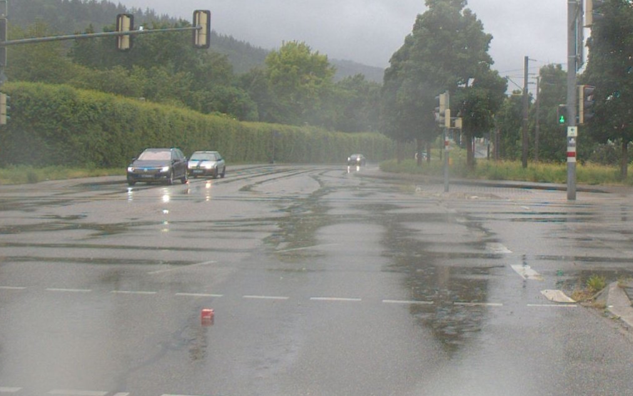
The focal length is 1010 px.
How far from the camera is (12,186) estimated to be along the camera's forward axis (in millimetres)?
39967

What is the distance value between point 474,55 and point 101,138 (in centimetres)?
1975

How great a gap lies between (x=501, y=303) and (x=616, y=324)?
1.49 m

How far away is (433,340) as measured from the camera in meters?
7.96

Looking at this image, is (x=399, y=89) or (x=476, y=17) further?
(x=399, y=89)

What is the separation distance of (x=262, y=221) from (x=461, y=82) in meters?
36.4

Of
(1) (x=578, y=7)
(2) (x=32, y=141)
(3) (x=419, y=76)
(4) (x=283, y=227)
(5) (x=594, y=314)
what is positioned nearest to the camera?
(5) (x=594, y=314)

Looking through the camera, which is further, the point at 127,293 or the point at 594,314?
the point at 127,293

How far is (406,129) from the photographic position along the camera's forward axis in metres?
64.6

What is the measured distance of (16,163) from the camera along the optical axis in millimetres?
49270

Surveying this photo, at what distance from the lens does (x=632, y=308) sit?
9.68 meters

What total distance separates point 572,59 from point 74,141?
2792 centimetres

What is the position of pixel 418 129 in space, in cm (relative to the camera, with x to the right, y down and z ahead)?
(643, -412, 6327)

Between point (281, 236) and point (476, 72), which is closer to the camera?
point (281, 236)

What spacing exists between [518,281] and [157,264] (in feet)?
14.6

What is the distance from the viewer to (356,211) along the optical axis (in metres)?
23.7

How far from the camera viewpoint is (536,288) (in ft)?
34.9

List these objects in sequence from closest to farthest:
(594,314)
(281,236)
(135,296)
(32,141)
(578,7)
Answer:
1. (594,314)
2. (135,296)
3. (281,236)
4. (578,7)
5. (32,141)

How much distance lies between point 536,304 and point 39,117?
42613 mm

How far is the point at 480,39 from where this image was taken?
5179cm

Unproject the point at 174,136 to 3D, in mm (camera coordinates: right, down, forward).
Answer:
(-9552, -3992, 68718)

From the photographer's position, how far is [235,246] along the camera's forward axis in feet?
50.6

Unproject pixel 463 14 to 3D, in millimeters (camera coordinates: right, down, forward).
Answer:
(7718, -9207, 52276)
